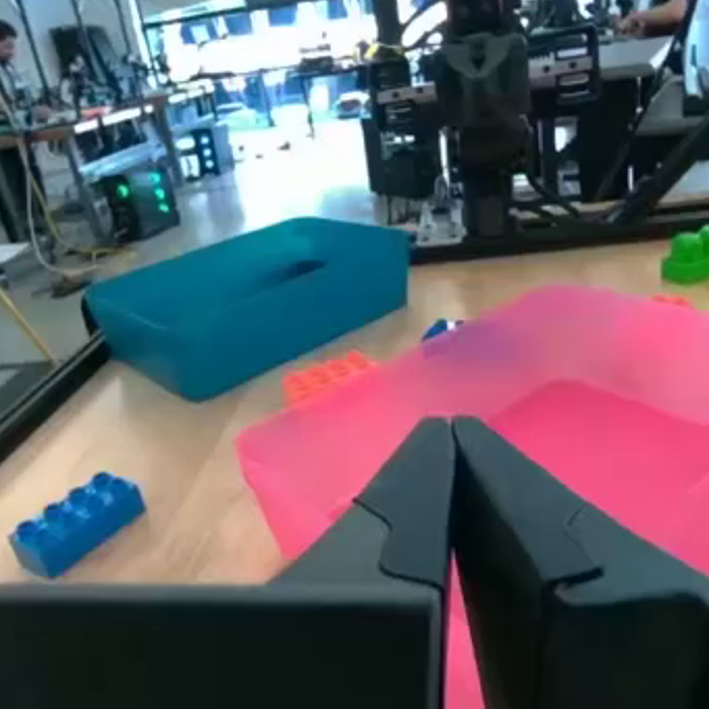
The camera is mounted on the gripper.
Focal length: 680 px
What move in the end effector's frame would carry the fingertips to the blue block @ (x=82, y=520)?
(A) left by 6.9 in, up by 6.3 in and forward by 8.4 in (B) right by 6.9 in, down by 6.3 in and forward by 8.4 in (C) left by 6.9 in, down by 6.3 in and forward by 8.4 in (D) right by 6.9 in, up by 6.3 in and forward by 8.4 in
(C)
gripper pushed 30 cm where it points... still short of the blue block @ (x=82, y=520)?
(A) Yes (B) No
(B)
